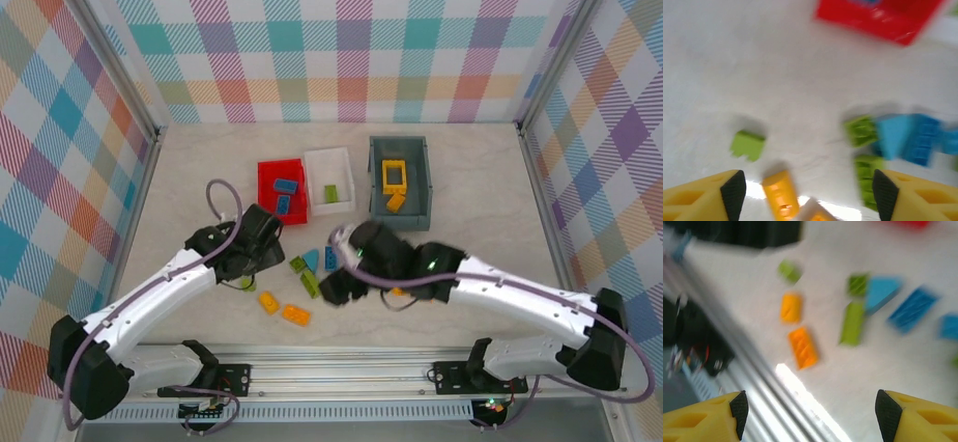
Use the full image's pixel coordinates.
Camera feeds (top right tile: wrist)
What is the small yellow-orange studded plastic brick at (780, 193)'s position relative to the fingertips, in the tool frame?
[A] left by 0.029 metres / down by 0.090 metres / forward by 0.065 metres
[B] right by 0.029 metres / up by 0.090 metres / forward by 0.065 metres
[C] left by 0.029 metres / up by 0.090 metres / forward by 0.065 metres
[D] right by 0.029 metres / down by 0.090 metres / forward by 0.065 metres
A
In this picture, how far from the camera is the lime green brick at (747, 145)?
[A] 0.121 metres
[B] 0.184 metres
B
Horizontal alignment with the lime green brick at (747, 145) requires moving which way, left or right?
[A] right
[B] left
B
